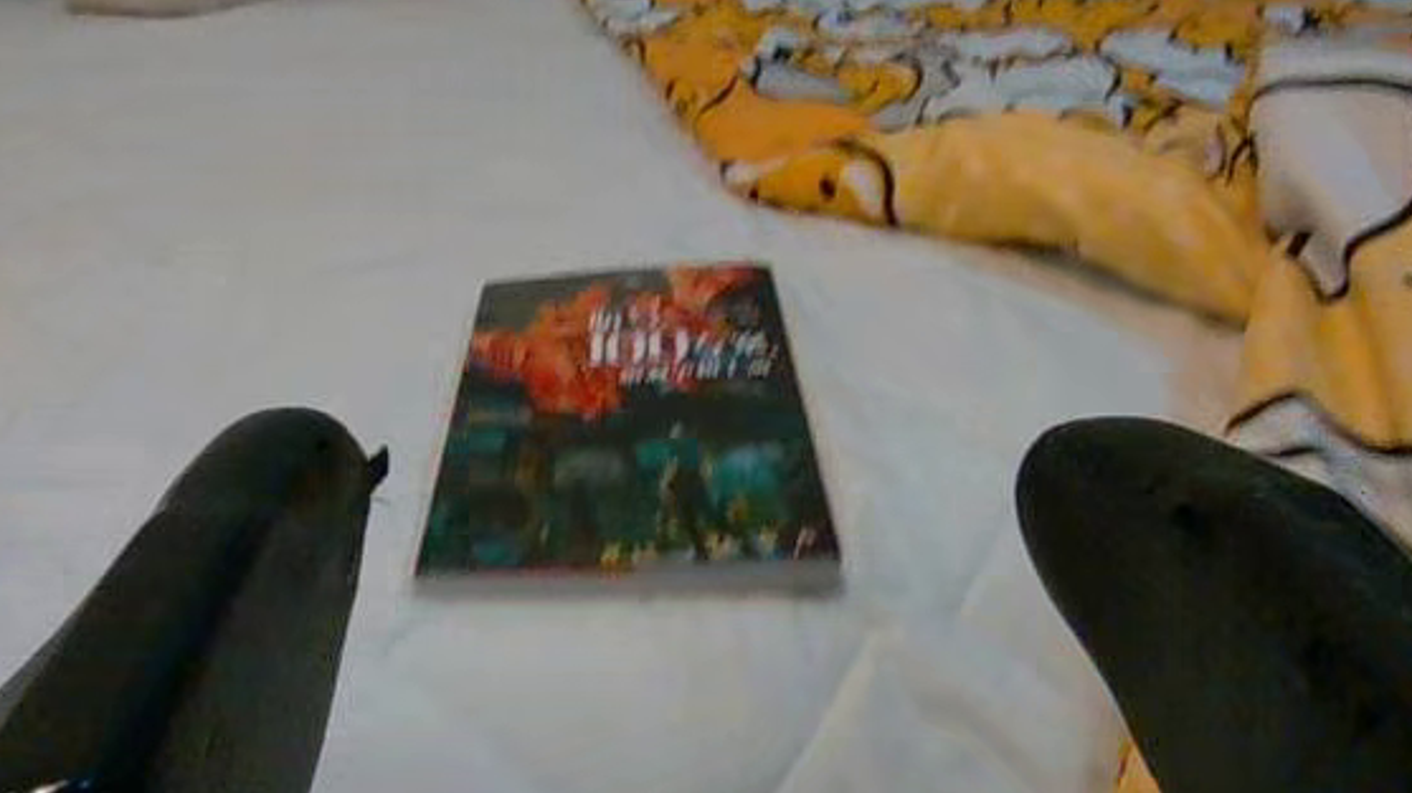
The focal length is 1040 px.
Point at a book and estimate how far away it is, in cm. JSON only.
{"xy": [627, 437], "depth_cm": 39.7}
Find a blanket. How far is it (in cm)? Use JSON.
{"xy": [880, 74], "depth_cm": 78.2}
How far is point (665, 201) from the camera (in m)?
0.618
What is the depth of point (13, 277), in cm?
55.9
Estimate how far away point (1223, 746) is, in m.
0.077
